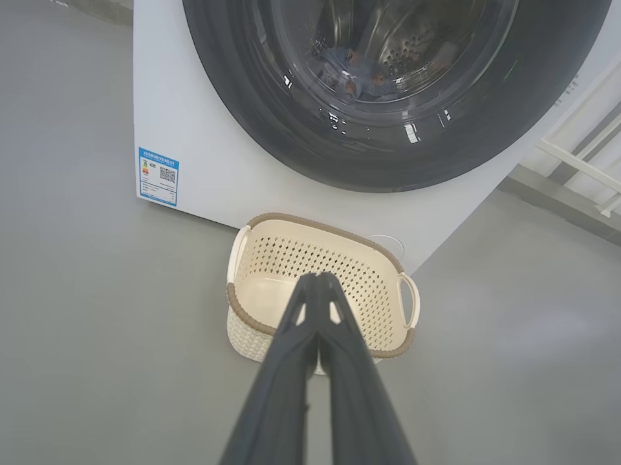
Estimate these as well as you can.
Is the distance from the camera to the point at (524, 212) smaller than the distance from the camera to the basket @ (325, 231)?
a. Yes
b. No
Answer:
b
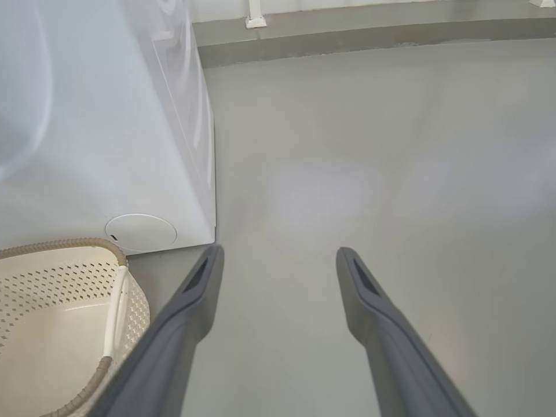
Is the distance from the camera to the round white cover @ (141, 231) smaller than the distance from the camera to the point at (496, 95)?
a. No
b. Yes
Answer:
b
